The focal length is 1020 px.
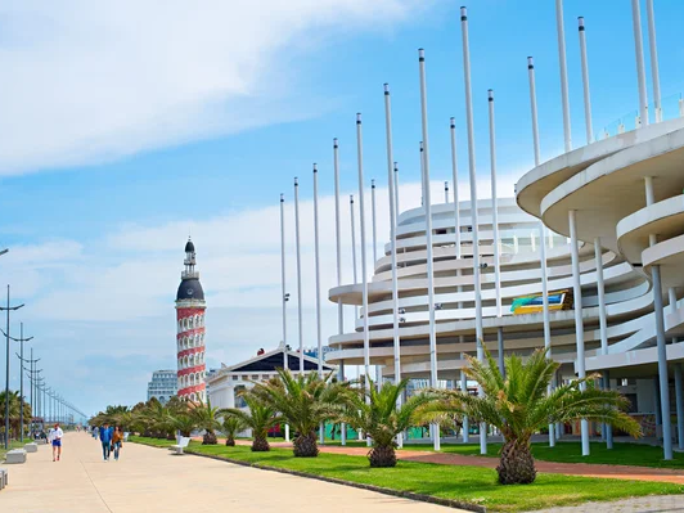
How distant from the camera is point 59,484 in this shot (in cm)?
2795

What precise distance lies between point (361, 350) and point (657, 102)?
34002 millimetres

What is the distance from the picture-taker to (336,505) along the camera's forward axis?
1845cm

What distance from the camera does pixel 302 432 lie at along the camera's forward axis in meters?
37.6

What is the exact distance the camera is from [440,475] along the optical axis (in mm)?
24450

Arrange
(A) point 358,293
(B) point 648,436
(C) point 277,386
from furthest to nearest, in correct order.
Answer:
1. (A) point 358,293
2. (B) point 648,436
3. (C) point 277,386

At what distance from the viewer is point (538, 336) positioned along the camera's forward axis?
58.4 meters

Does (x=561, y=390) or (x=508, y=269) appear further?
(x=508, y=269)

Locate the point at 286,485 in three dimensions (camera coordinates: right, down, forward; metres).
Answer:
(-1.33, 5.45, 24.40)

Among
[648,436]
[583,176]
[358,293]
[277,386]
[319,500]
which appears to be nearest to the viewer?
[319,500]

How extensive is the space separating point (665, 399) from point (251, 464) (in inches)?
550

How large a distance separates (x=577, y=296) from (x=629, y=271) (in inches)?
673

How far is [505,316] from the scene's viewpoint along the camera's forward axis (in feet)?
170

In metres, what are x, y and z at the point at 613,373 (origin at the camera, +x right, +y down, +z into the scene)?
(11.64, 5.01, 43.90)

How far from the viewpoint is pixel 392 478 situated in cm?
2379

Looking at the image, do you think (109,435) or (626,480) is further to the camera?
(109,435)

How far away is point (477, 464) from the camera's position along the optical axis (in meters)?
30.5

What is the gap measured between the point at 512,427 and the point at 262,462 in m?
15.4

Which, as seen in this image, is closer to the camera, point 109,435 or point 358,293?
point 109,435

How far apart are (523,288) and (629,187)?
1312 inches

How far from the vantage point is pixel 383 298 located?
68.1 meters

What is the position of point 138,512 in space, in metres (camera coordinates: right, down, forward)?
(-3.70, 4.65, 18.58)

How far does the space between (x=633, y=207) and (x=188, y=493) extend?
19536 mm
